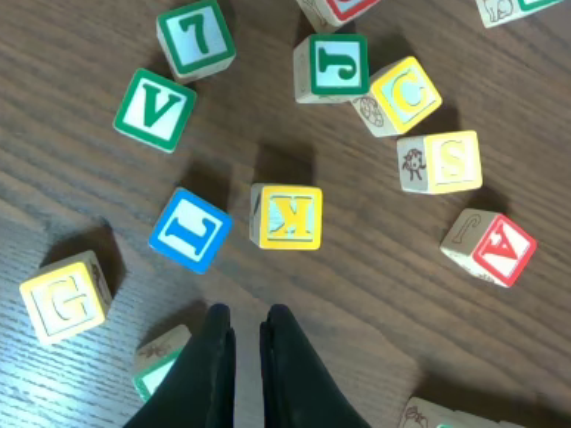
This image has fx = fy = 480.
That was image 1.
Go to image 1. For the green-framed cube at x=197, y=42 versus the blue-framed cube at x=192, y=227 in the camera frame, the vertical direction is up.
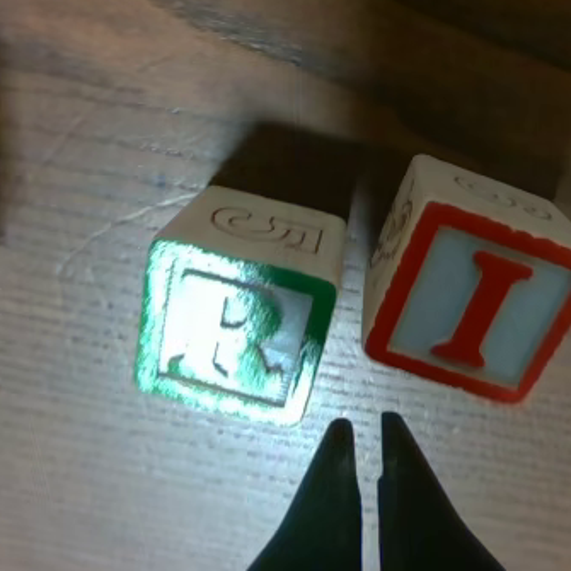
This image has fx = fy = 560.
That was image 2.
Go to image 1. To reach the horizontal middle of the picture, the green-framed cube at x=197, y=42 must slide right.
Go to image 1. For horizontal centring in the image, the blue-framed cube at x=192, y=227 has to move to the right.
